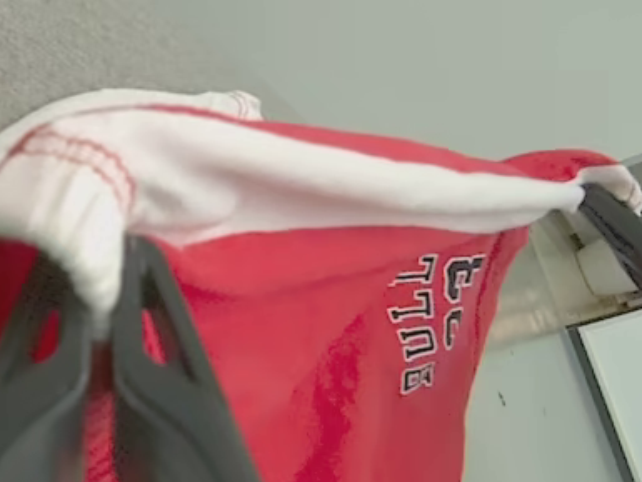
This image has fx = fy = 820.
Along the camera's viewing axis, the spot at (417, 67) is 97.8 centimeters out.
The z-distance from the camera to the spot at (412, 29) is 91.1 centimeters.
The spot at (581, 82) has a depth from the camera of 107.9 centimeters.
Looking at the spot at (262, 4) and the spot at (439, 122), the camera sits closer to the spot at (262, 4).
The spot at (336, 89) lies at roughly 97.5 centimeters from the camera.
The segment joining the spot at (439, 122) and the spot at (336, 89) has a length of 16.6 centimeters.
